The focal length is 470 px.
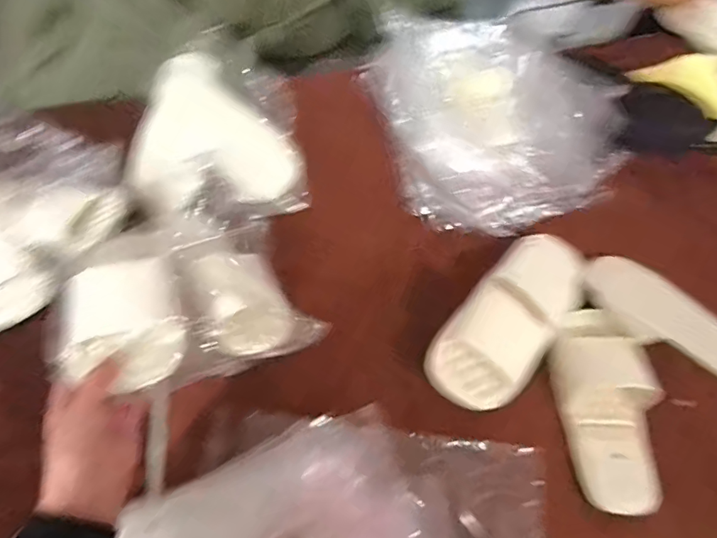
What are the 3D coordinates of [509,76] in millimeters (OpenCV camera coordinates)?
(268, -342, 809)

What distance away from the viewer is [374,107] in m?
0.778

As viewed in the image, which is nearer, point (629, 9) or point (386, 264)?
point (386, 264)

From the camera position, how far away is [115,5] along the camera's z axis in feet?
4.390

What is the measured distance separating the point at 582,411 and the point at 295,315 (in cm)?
36.6

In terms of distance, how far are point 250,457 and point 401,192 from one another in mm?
416

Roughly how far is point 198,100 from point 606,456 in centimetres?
71.4

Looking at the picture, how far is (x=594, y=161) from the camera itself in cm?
71.8

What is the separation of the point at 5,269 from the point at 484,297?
0.617 metres

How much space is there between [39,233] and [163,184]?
0.544ft

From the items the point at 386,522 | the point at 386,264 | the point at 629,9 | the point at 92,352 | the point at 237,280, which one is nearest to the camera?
the point at 92,352

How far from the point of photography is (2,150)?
69.1 centimetres

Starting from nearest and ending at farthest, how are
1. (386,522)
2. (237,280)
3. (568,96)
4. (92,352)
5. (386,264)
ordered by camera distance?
(92,352) < (386,522) < (237,280) < (386,264) < (568,96)

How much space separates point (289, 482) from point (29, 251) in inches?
17.47

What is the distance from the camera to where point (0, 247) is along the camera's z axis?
2.034 ft

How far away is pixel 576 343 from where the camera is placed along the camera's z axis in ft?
2.002

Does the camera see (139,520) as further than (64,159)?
No

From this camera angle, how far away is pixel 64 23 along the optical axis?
1.297 m

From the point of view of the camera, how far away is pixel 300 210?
659mm

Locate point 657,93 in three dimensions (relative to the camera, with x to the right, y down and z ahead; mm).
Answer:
(519, -305, 789)

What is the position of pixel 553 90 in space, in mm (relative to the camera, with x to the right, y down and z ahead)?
(320, -294, 750)

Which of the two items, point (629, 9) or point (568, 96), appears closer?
point (568, 96)

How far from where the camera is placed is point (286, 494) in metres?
0.525
